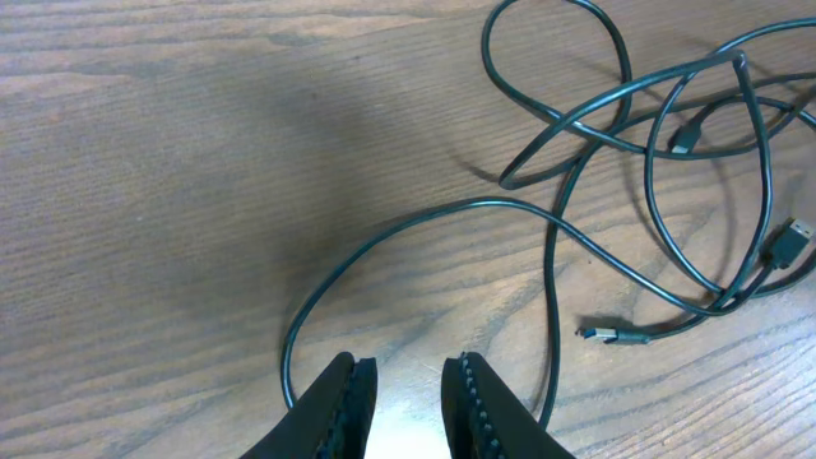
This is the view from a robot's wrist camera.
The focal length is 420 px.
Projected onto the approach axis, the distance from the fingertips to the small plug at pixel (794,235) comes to 0.164 meters.
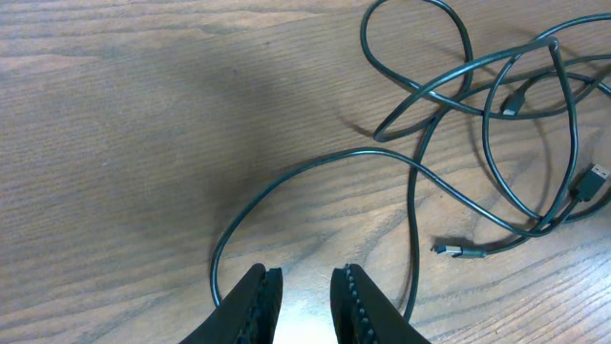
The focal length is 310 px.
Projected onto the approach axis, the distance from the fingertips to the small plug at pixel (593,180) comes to 0.162 meters.
